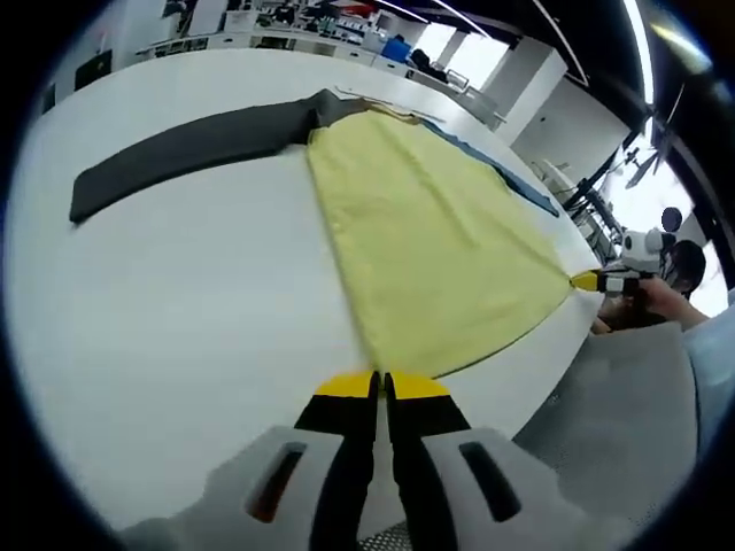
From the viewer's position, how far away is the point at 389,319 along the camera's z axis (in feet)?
0.494

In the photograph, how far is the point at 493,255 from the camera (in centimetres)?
24.1

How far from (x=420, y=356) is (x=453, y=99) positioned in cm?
320.2

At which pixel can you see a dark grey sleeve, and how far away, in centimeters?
(195, 150), 16.2 centimeters

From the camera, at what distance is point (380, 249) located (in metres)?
0.181

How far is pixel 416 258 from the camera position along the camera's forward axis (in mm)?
190

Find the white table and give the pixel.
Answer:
(171,321)

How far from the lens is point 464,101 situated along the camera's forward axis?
226.9cm

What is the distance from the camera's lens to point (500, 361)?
166mm

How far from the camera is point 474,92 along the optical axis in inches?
86.32

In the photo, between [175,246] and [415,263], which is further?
[415,263]

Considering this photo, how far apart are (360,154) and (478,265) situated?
0.172 m

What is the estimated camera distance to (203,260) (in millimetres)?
120

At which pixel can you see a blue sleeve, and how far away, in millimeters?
(505, 178), 413 millimeters

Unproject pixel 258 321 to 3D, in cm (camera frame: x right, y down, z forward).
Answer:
(-6.5, 2.8, 11.7)

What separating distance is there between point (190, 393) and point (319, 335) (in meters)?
0.081

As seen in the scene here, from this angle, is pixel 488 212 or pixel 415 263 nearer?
pixel 415 263

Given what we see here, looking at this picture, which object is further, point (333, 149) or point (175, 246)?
point (333, 149)

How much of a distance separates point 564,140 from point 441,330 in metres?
5.253

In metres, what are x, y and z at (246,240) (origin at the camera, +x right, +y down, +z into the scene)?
(-0.086, -0.019, 0.140)
